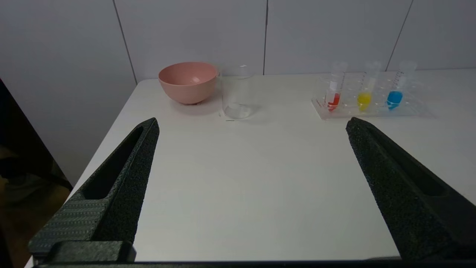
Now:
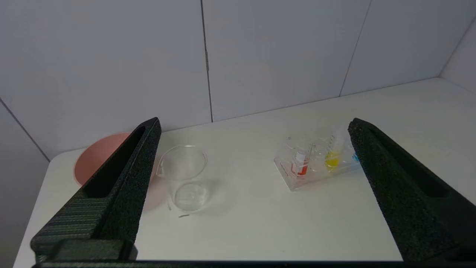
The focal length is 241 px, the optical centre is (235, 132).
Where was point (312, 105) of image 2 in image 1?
[356, 71]
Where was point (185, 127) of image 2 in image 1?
[240, 73]
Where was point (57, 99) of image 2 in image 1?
[153, 29]
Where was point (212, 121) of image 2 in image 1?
[263, 74]
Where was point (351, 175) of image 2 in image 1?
[382, 118]
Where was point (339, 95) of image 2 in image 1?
[386, 67]
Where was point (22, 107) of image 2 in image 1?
[130, 31]
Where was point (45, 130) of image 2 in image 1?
[140, 54]
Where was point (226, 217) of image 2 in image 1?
[263, 126]
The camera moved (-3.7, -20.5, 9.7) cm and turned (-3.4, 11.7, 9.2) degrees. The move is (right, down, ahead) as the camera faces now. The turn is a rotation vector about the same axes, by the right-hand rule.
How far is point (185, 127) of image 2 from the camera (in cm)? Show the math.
In image 1: (240, 73)
Lens distortion: small
With the camera's turn undone = (240, 73) rotated by (3.4, -11.7, -9.2) degrees = (179, 60)
Shift in y = 60 − 127 = -67 px
Pixels from centre = 60 − 132 = -72 px
Depth = (focal length × move down − pixels from centre × move ahead) ÷ shift = (241 × (-20.5) − (-72) × 9.7) ÷ (-67) = (-4940.5 − (-698.4)) ÷ (-67) = -4242.1 ÷ (-67) = 63.3 cm
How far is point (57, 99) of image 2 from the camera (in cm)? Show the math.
In image 1: (153, 29)
Lens distortion: small
With the camera's turn undone = (153, 29) rotated by (3.4, -11.7, -9.2) degrees = (70, 20)
Shift in y = 20 − 99 = -79 px
Pixels from centre = 20 − 132 = -112 px
Depth = (focal length × move down − pixels from centre × move ahead) ÷ shift = (241 × (-20.5) − (-112) × 9.7) ÷ (-79) = (-4940.5 − (-1086.4)) ÷ (-79) = -3854.1 ÷ (-79) = 48.8 cm
